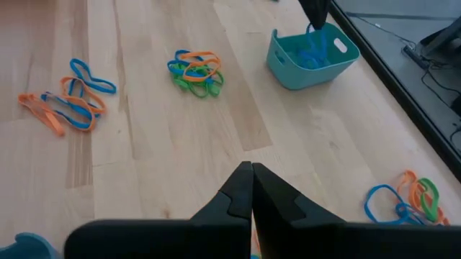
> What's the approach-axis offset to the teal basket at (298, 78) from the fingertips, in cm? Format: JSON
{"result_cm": 28.2}
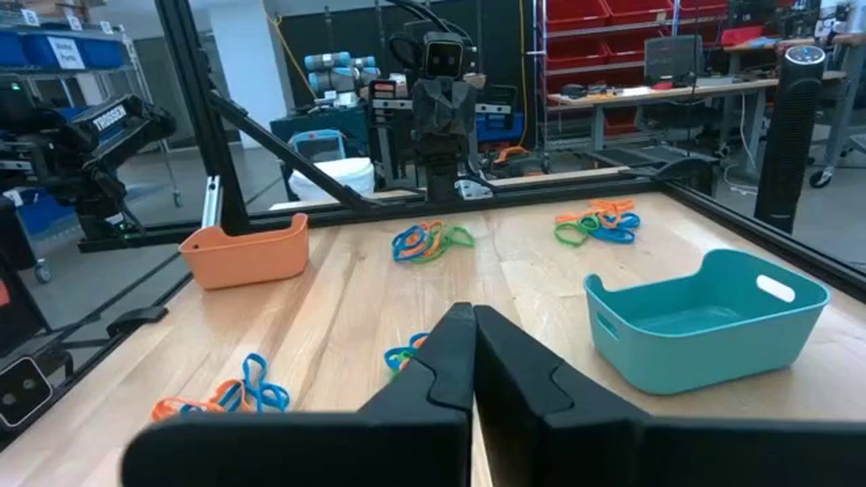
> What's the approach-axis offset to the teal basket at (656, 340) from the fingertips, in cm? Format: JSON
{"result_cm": 14.9}
